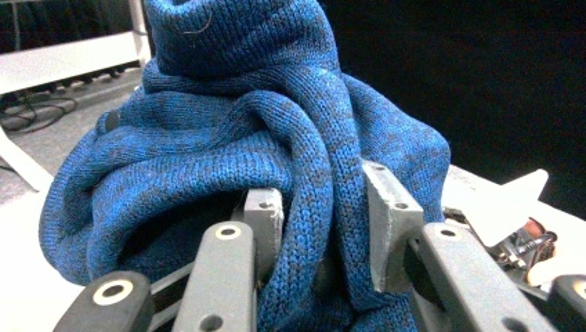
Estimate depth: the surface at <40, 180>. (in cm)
117.9 cm
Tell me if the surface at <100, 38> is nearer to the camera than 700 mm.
No
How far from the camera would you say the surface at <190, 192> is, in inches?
3.3 in
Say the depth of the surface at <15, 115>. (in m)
1.514 m
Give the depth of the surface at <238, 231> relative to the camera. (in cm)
7.0 cm
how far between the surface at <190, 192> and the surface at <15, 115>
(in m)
2.004 m
